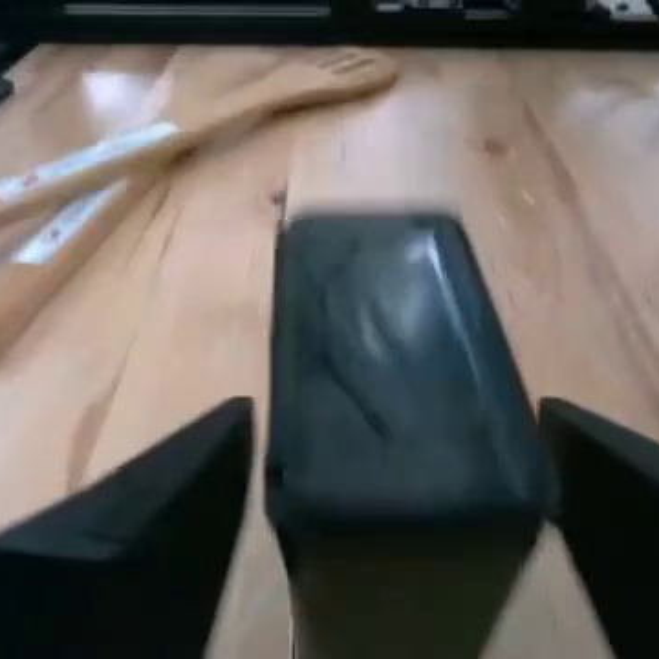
In the left-right direction, how far is the pepper tin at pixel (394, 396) from the fingers?
Answer: left: 0.4 centimetres
In the wrist-mounted camera's frame, is an up or a down shift needed to point at the pepper tin?
(A) up (B) down
Answer: (A)
